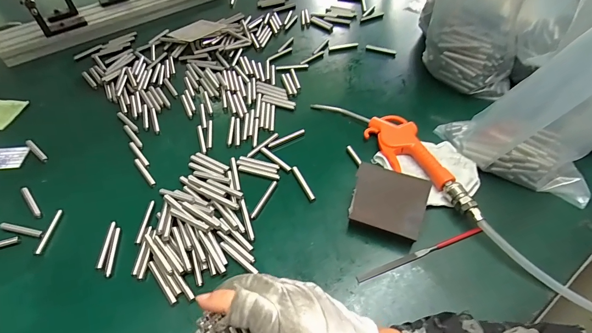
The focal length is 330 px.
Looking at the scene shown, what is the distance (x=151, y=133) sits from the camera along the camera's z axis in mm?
500

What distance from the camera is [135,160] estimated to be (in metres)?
0.46

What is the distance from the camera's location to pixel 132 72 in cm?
59.5

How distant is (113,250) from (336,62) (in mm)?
473

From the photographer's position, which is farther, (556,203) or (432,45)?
(432,45)

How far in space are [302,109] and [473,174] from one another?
0.856 ft

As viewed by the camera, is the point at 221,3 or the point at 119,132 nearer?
the point at 119,132

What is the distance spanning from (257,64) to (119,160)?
0.29m

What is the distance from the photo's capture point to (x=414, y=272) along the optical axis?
34.4cm

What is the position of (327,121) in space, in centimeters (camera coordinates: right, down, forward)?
(4.7, -6.9, 49.7)

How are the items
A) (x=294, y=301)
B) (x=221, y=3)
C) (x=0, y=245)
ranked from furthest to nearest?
(x=221, y=3), (x=0, y=245), (x=294, y=301)

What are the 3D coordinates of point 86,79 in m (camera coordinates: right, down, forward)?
(-0.384, -0.159, 0.596)

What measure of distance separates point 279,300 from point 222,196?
7.75 inches

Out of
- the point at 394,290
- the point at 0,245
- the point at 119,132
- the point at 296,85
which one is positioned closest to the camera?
the point at 394,290

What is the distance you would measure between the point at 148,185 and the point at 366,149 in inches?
11.81

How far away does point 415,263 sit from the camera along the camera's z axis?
348 mm

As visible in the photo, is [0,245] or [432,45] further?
[432,45]

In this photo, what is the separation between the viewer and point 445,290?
13.04 inches

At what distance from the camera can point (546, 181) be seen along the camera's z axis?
1.309 ft

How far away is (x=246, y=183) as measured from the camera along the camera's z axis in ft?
1.39

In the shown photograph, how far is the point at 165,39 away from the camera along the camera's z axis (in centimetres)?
66.7

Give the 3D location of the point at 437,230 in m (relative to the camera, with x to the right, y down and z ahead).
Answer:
(0.164, 0.074, 0.376)

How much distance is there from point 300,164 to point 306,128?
2.78 inches
